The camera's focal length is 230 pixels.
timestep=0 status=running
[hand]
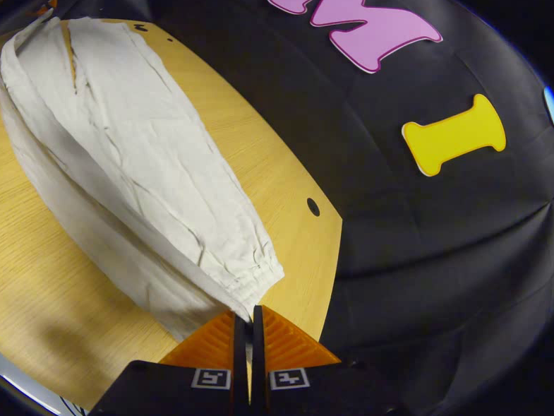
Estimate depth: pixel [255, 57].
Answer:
Approximately 0.483 metres
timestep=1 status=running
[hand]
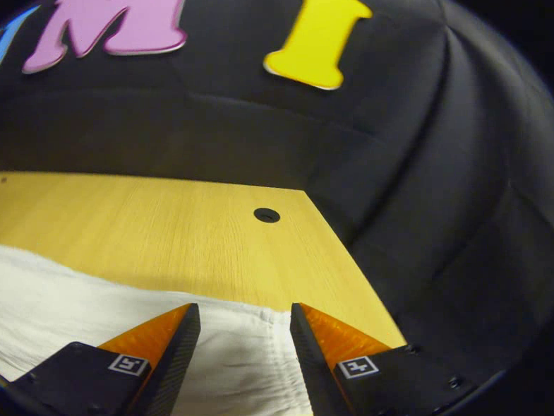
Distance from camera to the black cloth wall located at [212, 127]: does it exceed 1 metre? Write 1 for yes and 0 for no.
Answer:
0
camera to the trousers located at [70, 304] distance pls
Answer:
Approximately 0.164 metres
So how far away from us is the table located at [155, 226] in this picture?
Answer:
Approximately 0.376 metres
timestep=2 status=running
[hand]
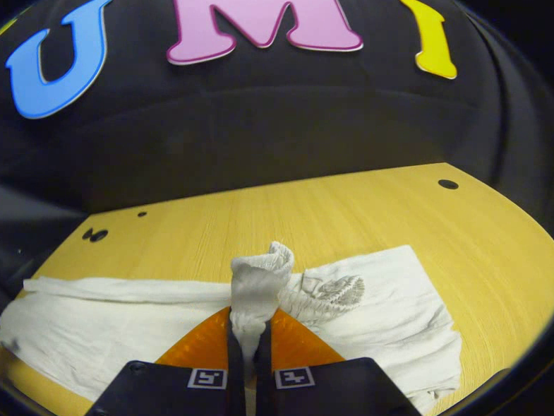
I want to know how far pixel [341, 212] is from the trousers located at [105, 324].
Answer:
Approximately 0.392 metres
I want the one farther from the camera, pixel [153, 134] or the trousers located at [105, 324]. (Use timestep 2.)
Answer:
Pixel [153, 134]
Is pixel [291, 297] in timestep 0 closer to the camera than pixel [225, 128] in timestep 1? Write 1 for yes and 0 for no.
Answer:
1
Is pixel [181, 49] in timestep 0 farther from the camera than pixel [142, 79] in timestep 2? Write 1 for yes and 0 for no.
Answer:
1
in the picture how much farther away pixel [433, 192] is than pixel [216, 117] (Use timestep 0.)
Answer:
Approximately 0.111 metres
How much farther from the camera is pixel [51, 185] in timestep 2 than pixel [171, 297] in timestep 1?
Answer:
0.136 metres
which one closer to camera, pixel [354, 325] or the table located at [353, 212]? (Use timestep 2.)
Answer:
Pixel [354, 325]
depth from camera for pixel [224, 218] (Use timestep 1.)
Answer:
Approximately 0.464 metres
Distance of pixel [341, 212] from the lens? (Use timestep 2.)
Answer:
Approximately 0.374 metres
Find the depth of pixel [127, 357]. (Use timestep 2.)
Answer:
Approximately 0.134 metres
